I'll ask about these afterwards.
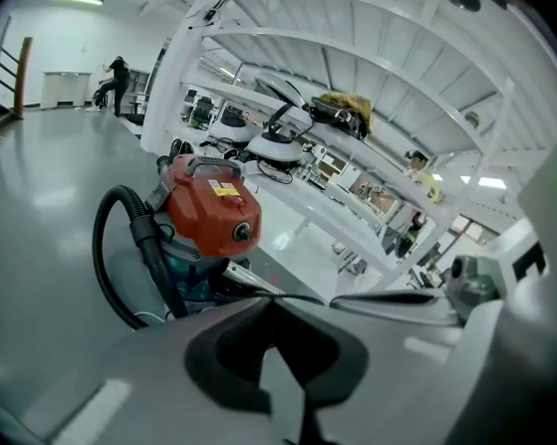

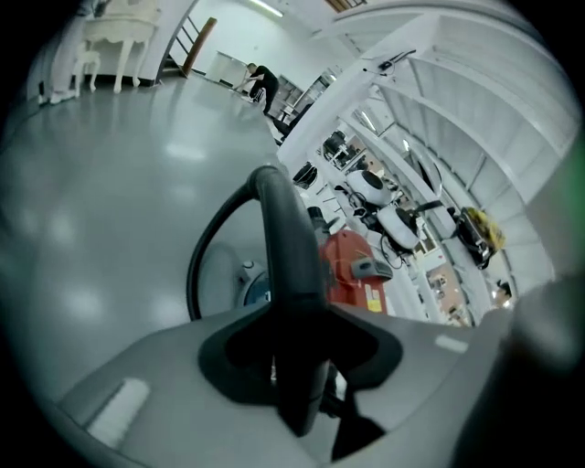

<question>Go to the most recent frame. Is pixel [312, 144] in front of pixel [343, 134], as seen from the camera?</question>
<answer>Yes</answer>
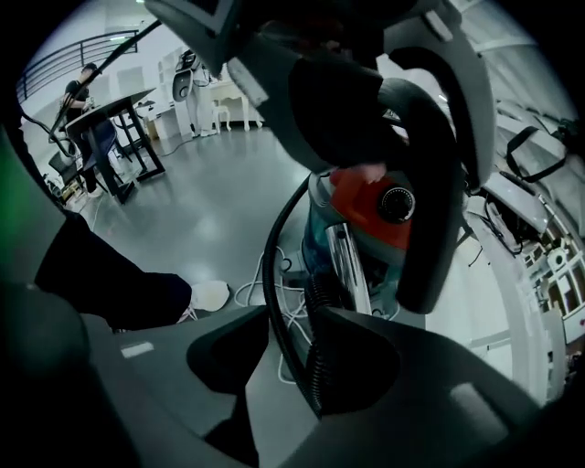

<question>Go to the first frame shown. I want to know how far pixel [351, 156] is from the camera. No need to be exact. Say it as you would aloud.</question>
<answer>One thousand fifty-one millimetres</answer>
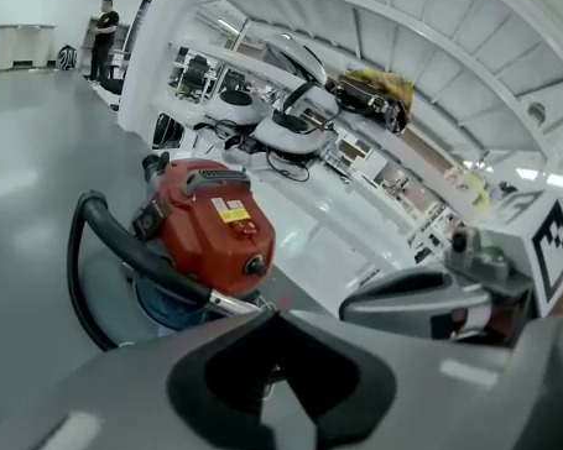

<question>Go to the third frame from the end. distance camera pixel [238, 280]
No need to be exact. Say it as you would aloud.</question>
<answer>Five hundred ten millimetres</answer>
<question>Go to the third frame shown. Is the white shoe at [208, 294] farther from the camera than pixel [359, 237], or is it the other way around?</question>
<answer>The white shoe at [208, 294]</answer>
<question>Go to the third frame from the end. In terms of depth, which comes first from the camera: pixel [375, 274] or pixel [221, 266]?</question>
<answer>Pixel [375, 274]</answer>
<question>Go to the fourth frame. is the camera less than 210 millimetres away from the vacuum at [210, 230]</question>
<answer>No</answer>
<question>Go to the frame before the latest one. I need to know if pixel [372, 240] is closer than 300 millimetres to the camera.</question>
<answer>Yes</answer>
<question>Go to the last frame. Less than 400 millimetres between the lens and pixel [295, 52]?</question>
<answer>No</answer>
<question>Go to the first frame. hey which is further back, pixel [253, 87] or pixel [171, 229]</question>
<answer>Pixel [253, 87]</answer>
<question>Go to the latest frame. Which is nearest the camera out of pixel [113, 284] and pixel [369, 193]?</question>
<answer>Pixel [113, 284]</answer>
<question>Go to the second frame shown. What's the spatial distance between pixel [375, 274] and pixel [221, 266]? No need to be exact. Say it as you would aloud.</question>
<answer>Five hundred twenty-two millimetres</answer>
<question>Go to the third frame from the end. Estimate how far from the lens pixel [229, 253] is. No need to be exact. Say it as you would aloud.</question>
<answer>Five hundred forty-six millimetres</answer>
